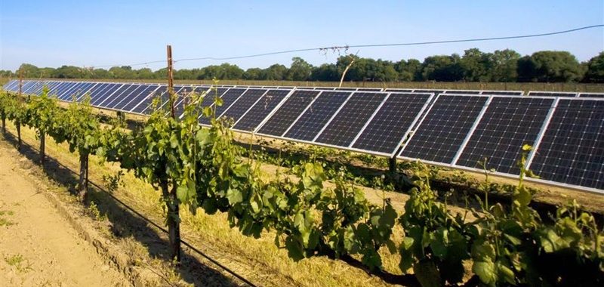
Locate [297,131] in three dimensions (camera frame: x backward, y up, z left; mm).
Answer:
(-13086, 354, 126)

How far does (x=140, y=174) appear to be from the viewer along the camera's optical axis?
20.6 ft

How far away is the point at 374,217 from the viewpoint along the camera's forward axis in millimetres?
3598

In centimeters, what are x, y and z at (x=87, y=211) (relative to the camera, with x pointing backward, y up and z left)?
(-870, -137, 432)

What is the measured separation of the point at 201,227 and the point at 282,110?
7.83 metres

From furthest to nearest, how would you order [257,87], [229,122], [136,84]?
[136,84]
[257,87]
[229,122]

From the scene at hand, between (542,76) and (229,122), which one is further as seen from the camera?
(542,76)

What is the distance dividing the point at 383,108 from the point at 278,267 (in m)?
7.94

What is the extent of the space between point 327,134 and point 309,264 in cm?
646

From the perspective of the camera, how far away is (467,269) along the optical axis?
622cm

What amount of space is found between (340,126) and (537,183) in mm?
5280

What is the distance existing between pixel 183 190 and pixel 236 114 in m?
11.0

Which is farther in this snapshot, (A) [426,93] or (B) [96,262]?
(A) [426,93]

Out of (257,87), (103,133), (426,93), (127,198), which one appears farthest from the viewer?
(257,87)

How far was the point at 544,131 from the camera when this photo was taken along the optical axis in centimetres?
960

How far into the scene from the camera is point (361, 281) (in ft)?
19.3

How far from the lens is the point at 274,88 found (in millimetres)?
18016

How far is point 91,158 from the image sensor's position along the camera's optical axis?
14.1 m

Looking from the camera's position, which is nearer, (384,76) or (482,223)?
(482,223)

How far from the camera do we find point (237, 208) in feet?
15.6

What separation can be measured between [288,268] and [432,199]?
3.28 metres

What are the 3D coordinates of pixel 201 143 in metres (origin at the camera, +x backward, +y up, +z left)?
(-5.34, 0.00, 1.24)

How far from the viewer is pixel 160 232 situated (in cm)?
781
